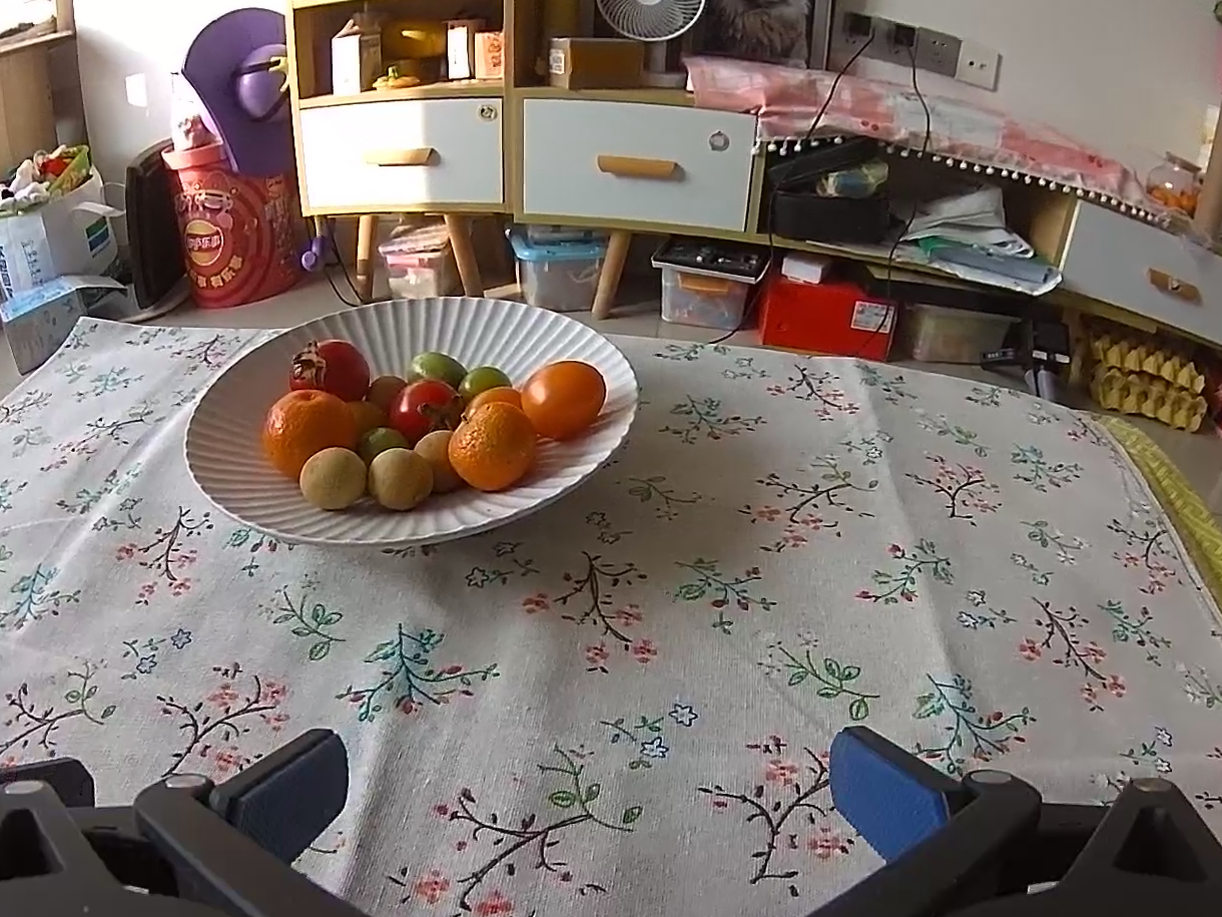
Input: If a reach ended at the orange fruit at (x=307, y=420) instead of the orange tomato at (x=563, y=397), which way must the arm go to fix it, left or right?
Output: right
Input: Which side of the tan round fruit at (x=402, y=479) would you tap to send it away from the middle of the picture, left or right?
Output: right
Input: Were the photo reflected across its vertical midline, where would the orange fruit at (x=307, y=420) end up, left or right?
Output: right
